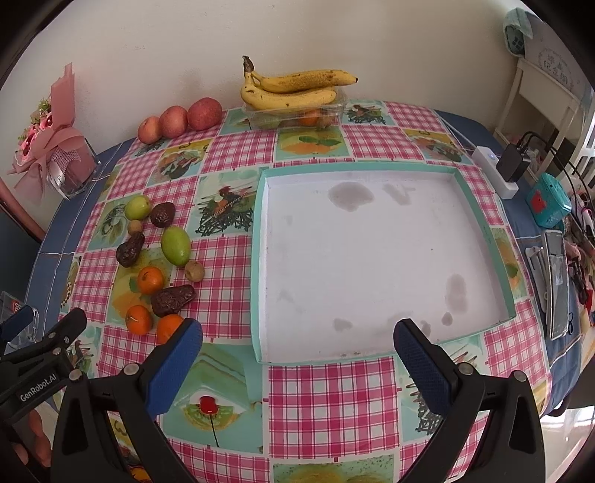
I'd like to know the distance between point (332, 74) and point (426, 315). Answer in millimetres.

413 mm

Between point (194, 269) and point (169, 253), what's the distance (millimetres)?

42 mm

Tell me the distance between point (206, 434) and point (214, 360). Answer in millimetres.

86 mm

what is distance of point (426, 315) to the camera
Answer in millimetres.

212 mm

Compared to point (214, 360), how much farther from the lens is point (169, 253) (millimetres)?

35 mm

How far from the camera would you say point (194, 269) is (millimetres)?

240 mm

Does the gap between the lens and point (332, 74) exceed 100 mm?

yes

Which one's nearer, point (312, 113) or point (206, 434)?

point (206, 434)

